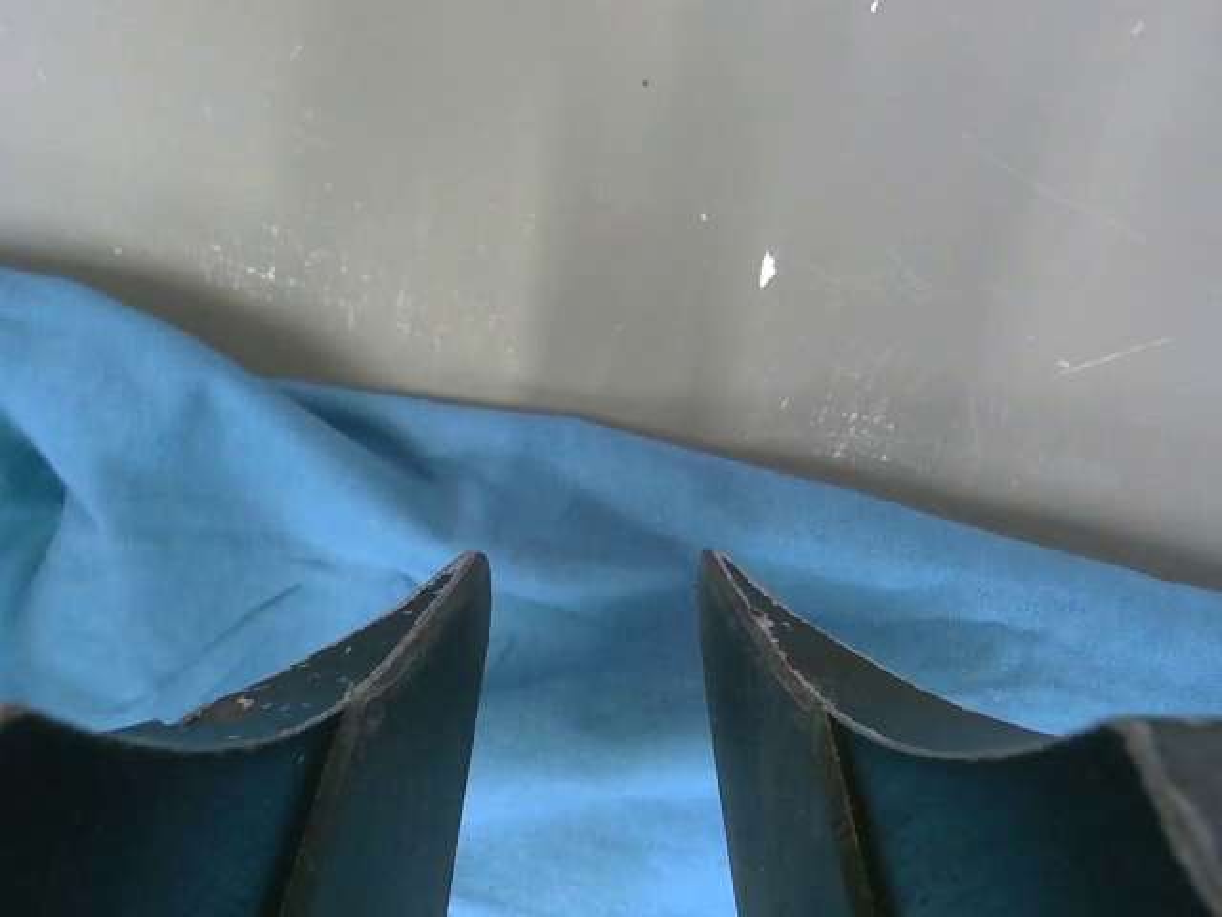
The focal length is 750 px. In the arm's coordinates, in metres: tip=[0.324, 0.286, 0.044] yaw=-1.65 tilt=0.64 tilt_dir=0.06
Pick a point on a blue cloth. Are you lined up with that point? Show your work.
Blue cloth: pixel (210, 520)
Spot straight below the gripper: (600, 540)
Error right in the image ~ -0.091 m
Error up in the image ~ 0.001 m
Image right, in the arm's axes = (cos(yaw), sin(yaw)) = (cos(-1.65), sin(-1.65)) = (-0.079, -0.997)
Image up, in the arm's axes = (-sin(yaw), cos(yaw)) = (0.997, -0.079)
Move = error right * image right + error up * image up = -0.091 * (-0.079, -0.997) + 0.001 * (0.997, -0.079) = (0.008, 0.091) m
Goal = tip + move = (0.324, 0.286) + (0.008, 0.091) = (0.332, 0.377) m
Length of the move = sqrt(0.008**2 + 0.091**2) = 0.091 m
Lined up (within 0.02 m)? 0.091 >= 0.02, so no
